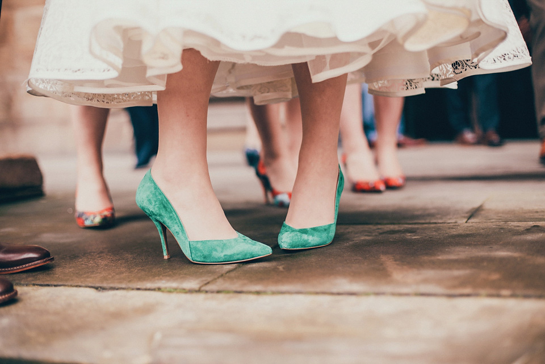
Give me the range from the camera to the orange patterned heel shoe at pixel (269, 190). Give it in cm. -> The camera is 167.4cm from the orange patterned heel shoe at pixel (269, 190).
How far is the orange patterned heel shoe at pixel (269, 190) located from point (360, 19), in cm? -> Around 78.0cm, point to point.
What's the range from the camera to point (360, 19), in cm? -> I'd say 94.5cm.
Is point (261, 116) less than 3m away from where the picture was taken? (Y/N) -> Y
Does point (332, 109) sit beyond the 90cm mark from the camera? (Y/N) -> Y
